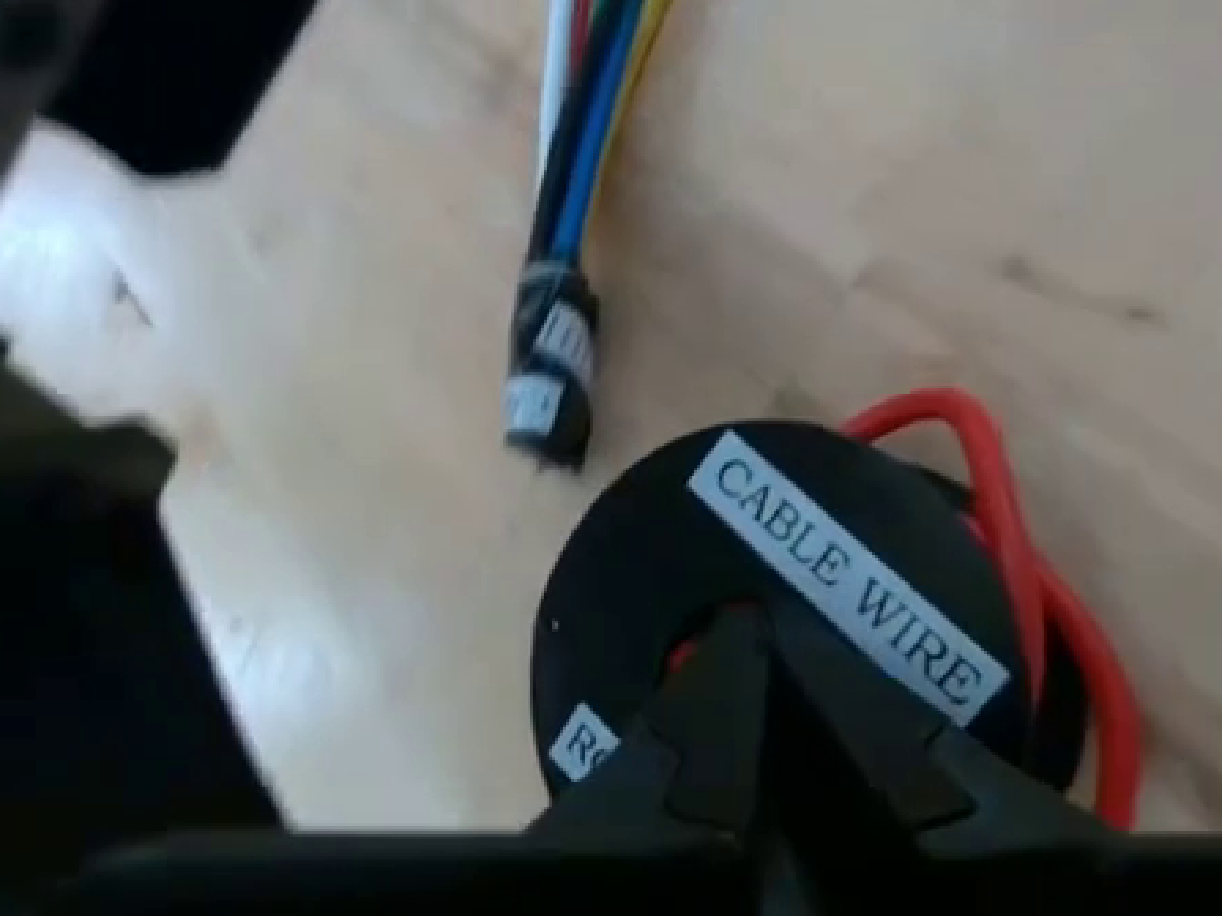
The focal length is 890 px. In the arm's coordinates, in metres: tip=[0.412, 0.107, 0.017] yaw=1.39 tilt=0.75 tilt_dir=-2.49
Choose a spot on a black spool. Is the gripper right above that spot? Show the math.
Black spool: at (638, 570)
Where the gripper would land: (852, 631)
Offset right in the picture ≈ -0.009 m
Offset up in the picture ≈ 0.008 m
Picture right, in the arm's axes = (cos(yaw), sin(yaw)) = (cos(1.39), sin(1.39)) = (0.180, 0.984)
Picture up, in the arm's axes = (-sin(yaw), cos(yaw)) = (-0.984, 0.180)
Move = offset right × picture right + offset up × picture up = -0.009 × (0.180, 0.984) + 0.008 × (-0.984, 0.180) = (-0.009, -0.007) m
New position = tip + move = (0.412, 0.107) + (-0.009, -0.007) = (0.403, 0.100) m
Length of the move = √((-0.009)² + (-0.007)²) = 0.011 m
Lined up (within 0.02 m)? 0.011 < 0.02, so yes
